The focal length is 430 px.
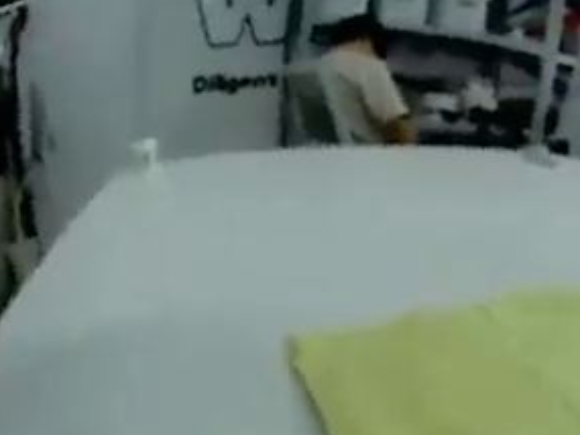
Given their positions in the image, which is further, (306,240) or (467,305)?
(306,240)

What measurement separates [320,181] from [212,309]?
47.7 cm

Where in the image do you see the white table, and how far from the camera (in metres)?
(176, 267), 0.510 metres

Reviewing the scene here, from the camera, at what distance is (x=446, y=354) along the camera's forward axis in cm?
30.9

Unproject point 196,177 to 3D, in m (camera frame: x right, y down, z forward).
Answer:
(-0.206, -0.092, 0.935)

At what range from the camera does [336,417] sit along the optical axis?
0.259 meters

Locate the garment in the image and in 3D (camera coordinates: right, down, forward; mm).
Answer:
(509, 415), at (144, 131, 239)

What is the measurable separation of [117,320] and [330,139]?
1203mm

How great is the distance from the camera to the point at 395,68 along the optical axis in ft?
9.250

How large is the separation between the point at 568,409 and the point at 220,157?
1015 millimetres

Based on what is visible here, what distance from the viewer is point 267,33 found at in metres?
2.628

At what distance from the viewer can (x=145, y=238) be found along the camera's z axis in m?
0.610

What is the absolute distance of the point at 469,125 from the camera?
2404 mm

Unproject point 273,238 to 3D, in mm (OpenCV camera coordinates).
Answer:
(-21, 27, 568)

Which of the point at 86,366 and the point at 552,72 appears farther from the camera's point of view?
the point at 552,72

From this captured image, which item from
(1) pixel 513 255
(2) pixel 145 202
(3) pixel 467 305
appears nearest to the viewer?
(3) pixel 467 305

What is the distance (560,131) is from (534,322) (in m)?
1.581

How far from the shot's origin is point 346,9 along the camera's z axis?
2.147m

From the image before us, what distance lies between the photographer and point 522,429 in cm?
22.6
